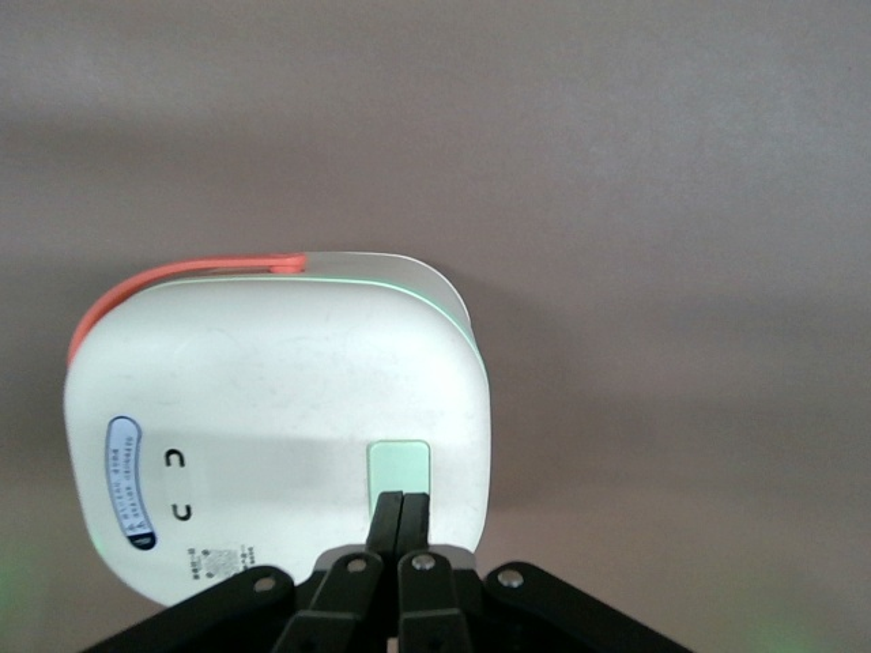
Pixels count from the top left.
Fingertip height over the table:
0.238 m.
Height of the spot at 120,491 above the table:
0.181 m.
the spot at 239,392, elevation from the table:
0.183 m.
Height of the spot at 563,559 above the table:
0.000 m.
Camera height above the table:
0.376 m.
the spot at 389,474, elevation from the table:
0.183 m.
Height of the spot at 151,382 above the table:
0.183 m.
